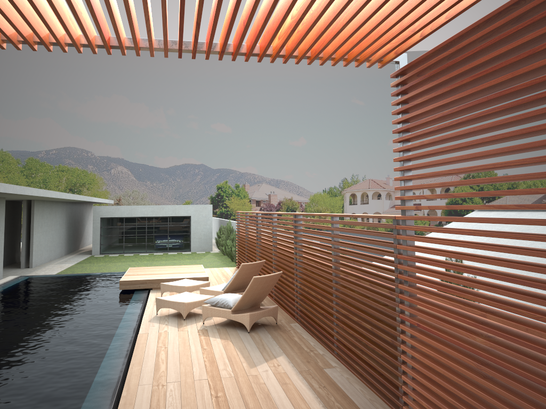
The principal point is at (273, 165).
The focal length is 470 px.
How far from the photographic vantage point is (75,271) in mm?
19313

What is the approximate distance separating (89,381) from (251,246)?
697cm

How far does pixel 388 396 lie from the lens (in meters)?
4.31

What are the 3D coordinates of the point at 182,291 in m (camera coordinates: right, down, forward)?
(-1.83, 2.55, 9.46)

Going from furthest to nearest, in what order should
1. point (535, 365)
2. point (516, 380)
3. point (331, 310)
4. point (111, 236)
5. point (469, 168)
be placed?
point (111, 236)
point (331, 310)
point (469, 168)
point (516, 380)
point (535, 365)

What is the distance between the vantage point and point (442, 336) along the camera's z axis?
3.45 meters

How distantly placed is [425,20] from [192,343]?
5149 millimetres

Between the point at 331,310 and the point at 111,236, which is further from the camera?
the point at 111,236

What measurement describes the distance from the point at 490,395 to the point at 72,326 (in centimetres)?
651

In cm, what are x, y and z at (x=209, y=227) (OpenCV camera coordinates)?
(-381, 372, 2820)

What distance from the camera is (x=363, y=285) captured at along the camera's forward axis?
5125 millimetres

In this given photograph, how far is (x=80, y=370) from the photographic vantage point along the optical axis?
214 inches

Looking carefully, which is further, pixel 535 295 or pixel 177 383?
pixel 177 383

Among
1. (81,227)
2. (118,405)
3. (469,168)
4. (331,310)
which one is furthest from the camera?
(81,227)

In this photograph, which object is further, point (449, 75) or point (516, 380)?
point (449, 75)

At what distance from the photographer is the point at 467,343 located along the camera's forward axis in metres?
3.21

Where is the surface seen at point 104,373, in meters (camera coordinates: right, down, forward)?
(-1.90, 2.35, 5.33)

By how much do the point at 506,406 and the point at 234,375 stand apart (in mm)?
3105

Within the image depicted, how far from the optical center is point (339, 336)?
5616mm

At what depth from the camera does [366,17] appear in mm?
3157

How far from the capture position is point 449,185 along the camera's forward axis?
11.1 feet

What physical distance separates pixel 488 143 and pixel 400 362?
2178 millimetres

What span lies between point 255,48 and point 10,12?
5.88ft
